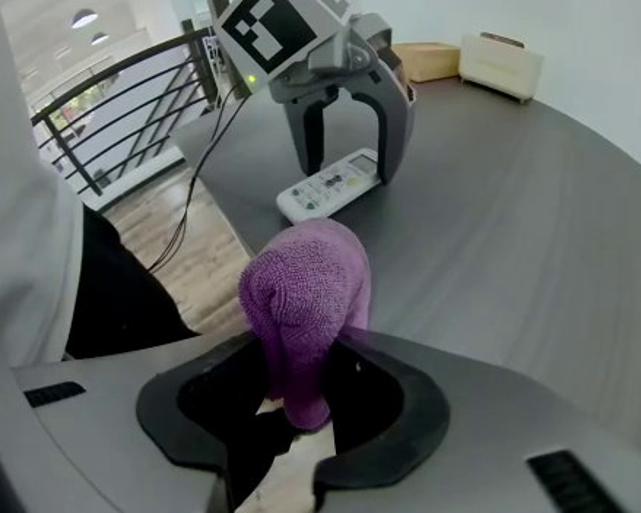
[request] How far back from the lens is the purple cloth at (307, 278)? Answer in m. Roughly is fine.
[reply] 0.08 m
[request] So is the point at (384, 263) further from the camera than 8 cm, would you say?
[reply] Yep
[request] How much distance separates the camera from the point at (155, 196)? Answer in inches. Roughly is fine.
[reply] 57 in
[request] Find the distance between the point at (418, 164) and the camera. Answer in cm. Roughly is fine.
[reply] 25 cm
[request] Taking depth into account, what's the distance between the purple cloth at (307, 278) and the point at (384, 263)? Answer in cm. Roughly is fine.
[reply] 11 cm
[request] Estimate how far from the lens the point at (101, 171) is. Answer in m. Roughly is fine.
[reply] 1.41 m
